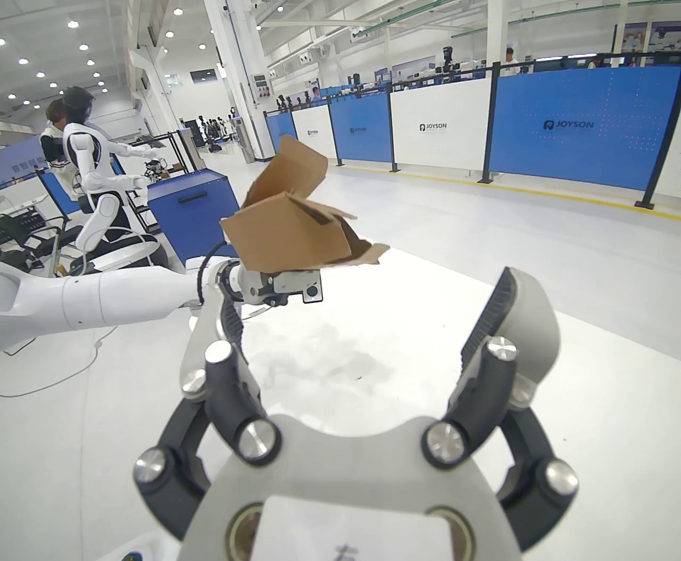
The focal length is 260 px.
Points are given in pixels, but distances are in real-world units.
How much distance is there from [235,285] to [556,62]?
133.51 inches

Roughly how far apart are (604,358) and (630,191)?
3005mm

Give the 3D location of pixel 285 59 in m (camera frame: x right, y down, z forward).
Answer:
(-1.463, -4.908, 5.681)

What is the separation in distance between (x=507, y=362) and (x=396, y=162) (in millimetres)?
4456

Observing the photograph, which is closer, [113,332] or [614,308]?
[614,308]

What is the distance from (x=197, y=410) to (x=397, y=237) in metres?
2.352

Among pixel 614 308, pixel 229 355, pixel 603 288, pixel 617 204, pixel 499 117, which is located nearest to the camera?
pixel 229 355

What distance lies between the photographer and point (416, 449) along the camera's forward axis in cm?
5.6

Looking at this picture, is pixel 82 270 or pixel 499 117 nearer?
pixel 82 270

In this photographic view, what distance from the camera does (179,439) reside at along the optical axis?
7.1 centimetres

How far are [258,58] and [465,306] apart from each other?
20.154ft

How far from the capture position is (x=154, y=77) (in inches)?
185.98

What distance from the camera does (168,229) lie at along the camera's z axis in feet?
4.227

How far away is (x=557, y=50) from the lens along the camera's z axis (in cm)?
326.2

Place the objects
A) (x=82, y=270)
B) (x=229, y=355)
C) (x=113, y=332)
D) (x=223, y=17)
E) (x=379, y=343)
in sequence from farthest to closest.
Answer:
(x=223, y=17) > (x=82, y=270) > (x=113, y=332) > (x=379, y=343) > (x=229, y=355)

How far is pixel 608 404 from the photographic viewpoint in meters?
0.362

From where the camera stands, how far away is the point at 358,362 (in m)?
0.493

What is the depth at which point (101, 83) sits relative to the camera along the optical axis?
182.14 inches

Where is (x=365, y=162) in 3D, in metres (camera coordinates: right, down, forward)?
(0.360, -2.088, 4.924)

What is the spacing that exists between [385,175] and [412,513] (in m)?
4.528

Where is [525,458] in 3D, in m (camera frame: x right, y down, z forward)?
(0.049, 0.052, 0.068)

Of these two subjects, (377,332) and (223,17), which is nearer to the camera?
(377,332)

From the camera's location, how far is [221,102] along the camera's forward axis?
577.3cm
